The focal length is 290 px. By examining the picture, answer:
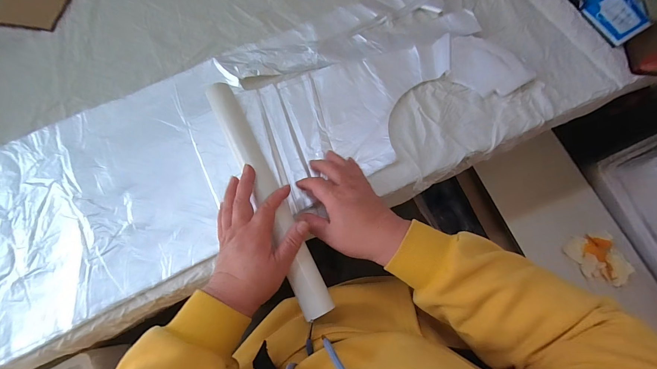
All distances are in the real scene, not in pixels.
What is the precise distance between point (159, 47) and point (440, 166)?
1.658 ft

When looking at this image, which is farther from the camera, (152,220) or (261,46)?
(261,46)

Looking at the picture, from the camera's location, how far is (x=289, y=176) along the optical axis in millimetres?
409

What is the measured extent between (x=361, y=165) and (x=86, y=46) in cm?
52.0

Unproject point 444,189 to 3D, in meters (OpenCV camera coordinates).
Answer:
(0.282, 0.011, 0.695)

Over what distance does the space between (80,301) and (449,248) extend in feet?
1.429

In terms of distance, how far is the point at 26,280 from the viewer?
36.0 centimetres

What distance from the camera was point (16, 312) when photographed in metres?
0.348

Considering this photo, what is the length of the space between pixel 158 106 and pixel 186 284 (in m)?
0.274

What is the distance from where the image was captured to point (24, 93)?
1.498 feet

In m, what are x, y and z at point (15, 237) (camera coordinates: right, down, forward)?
(-0.410, 0.069, 0.376)

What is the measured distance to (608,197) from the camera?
62.2 centimetres

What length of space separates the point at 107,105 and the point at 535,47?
687 mm

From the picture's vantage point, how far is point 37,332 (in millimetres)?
338

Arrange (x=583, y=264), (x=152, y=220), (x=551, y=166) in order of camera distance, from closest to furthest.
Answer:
(x=152, y=220)
(x=583, y=264)
(x=551, y=166)

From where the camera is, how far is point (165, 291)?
0.364m

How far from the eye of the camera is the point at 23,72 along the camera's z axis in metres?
0.472

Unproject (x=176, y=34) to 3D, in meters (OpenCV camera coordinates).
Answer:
(-0.266, -0.262, 0.503)

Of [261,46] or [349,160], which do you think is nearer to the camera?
[349,160]

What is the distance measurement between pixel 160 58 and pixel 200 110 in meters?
0.135

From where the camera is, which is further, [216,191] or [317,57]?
[317,57]

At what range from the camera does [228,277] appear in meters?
0.302

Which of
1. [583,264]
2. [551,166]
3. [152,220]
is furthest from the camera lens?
[551,166]
